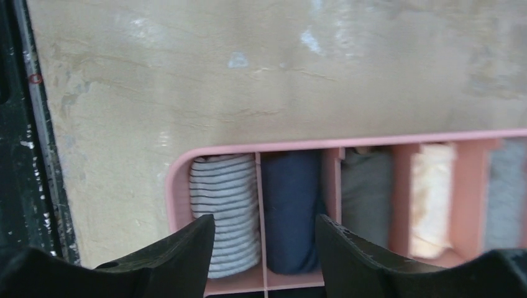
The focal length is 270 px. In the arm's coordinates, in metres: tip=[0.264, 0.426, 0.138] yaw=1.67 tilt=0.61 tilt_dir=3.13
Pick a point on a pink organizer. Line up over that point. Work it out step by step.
Pink organizer: pixel (473, 180)
Spot straight below the gripper: (257, 186)
Error right in the picture ≈ 0.178 m
Error up in the picture ≈ 0.002 m
Picture right, in the arm's axes = (cos(yaw), sin(yaw)) = (cos(1.67), sin(1.67)) = (-0.099, 0.995)
Picture up, in the arm's axes = (-sin(yaw), cos(yaw)) = (-0.995, -0.099)
Move = error right * picture right + error up * picture up = 0.178 * (-0.099, 0.995) + 0.002 * (-0.995, -0.099) = (-0.020, 0.177) m
New position = tip + move = (0.264, 0.426) + (-0.020, 0.177) = (0.244, 0.603) m
Length of the move = sqrt((-0.020)^2 + 0.177^2) = 0.178 m
Already lined up (within 0.02 m)? 0.178 >= 0.02, so no
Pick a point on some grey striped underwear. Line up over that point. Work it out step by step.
Grey striped underwear: pixel (224, 190)
Spot straight below the gripper: (257, 186)
Error right in the picture ≈ -0.025 m
Error up in the picture ≈ -0.001 m
Picture right, in the arm's axes = (cos(yaw), sin(yaw)) = (cos(1.67), sin(1.67)) = (-0.099, 0.995)
Picture up, in the arm's axes = (-sin(yaw), cos(yaw)) = (-0.995, -0.099)
Move = error right * picture right + error up * picture up = -0.025 * (-0.099, 0.995) + (-0.001) * (-0.995, -0.099) = (0.003, -0.025) m
New position = tip + move = (0.264, 0.426) + (0.003, -0.025) = (0.267, 0.401) m
Length of the move = sqrt(0.003^2 + (-0.025)^2) = 0.025 m
Already lined up (within 0.02 m)? 0.025 >= 0.02, so no
